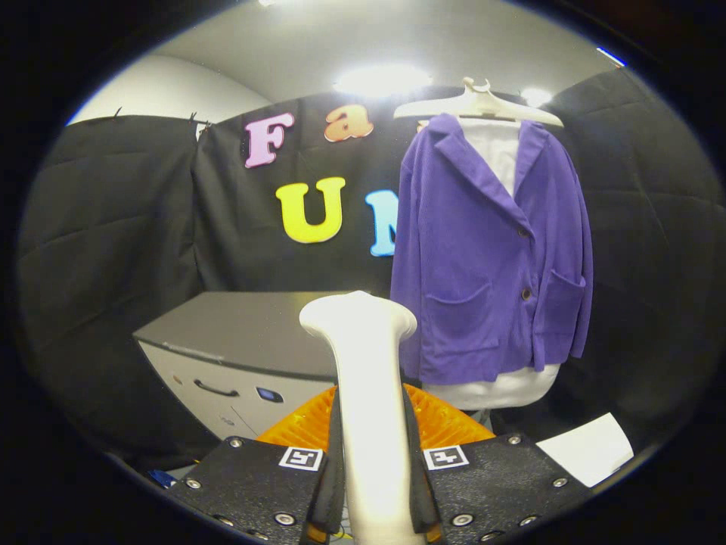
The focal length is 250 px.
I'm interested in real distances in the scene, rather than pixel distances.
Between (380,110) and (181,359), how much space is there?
1257 millimetres

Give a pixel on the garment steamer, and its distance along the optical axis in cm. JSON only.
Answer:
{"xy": [367, 378], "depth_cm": 11.7}

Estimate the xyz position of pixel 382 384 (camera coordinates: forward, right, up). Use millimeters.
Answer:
(114, 9, -65)

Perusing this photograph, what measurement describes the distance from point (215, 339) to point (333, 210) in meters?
0.793

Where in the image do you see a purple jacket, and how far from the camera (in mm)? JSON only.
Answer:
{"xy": [488, 250], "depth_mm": 400}

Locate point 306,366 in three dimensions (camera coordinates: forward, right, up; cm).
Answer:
(30.6, -7.7, -14.4)

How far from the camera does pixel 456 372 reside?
43.6 centimetres

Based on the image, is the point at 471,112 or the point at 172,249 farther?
the point at 172,249

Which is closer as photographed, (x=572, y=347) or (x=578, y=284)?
(x=578, y=284)

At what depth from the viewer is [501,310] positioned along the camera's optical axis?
1.318 ft

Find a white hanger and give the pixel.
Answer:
(480, 102)

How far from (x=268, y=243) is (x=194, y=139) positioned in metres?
0.846

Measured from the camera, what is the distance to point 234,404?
376mm

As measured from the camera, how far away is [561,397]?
63.2 cm

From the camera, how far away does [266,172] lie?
0.996m

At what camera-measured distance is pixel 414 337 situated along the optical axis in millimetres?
469

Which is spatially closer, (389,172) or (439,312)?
(439,312)

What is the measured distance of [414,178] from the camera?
1.382 feet

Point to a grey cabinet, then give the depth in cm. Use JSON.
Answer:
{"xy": [238, 348], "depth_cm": 36.1}

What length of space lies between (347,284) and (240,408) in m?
0.768

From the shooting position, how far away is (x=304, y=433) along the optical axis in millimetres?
81
